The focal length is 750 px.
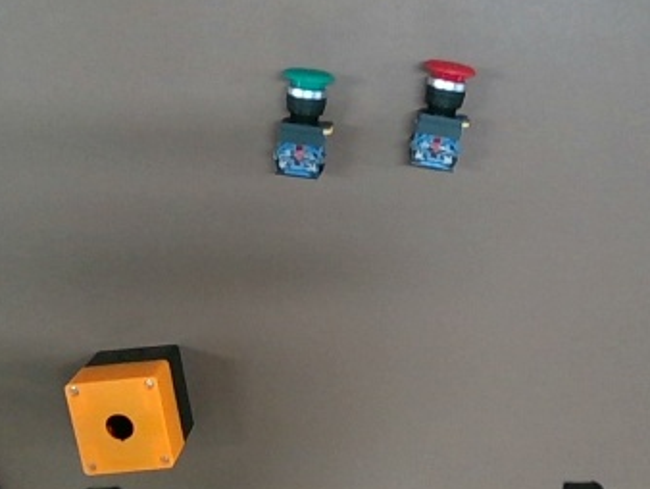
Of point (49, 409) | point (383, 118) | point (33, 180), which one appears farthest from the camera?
point (49, 409)

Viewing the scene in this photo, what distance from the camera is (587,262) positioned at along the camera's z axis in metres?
0.586

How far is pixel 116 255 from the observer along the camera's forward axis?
2.035ft

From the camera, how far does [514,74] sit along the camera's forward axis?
55.2cm

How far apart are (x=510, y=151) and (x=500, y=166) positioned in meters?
0.014

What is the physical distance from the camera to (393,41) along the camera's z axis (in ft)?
1.818

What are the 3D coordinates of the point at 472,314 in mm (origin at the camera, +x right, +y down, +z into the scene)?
(122, 58, 607)

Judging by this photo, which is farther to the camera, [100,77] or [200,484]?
[200,484]

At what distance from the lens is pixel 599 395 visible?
0.616m

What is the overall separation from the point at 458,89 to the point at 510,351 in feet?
0.735

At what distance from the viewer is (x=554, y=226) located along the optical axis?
0.580m

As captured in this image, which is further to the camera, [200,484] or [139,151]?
[200,484]

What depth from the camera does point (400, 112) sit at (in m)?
0.568

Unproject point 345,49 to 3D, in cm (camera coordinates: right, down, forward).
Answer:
(1.6, -14.7, 55.9)

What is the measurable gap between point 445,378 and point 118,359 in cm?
27.0

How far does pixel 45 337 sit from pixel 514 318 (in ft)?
1.284

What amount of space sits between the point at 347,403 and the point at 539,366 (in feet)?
0.543

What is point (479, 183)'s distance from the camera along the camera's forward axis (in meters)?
0.577

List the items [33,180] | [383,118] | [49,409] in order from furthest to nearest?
1. [49,409]
2. [33,180]
3. [383,118]

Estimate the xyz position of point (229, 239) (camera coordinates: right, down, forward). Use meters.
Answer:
(-0.075, -0.004, 0.608)

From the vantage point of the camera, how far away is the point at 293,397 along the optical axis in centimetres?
64.1

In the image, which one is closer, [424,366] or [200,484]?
[424,366]

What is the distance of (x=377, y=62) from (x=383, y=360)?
0.801 feet
